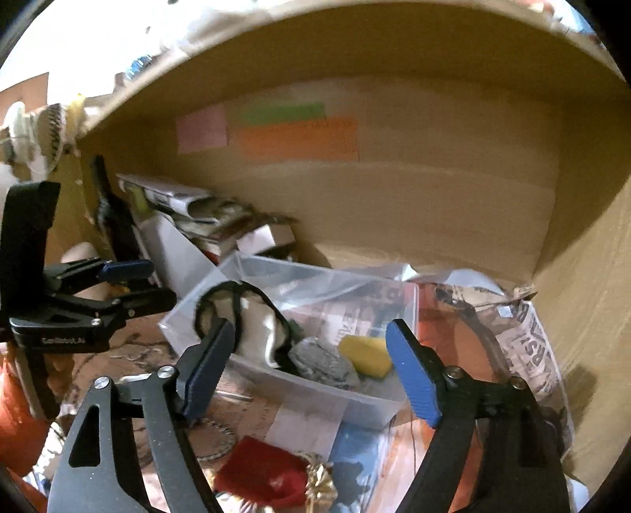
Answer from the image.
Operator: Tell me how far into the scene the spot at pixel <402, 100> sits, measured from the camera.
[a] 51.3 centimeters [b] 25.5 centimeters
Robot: [b] 25.5 centimeters
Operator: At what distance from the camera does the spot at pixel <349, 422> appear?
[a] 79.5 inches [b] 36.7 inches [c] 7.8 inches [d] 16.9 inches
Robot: [c] 7.8 inches
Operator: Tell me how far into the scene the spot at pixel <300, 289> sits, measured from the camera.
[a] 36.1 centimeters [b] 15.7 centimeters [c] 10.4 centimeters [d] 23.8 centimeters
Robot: [a] 36.1 centimeters
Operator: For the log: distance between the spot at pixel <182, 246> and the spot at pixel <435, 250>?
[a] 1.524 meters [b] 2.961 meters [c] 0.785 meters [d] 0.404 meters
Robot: [d] 0.404 meters
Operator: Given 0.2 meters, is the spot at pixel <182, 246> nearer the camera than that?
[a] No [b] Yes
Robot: [a] No
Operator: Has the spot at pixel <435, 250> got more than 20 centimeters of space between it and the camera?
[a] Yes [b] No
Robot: [a] Yes
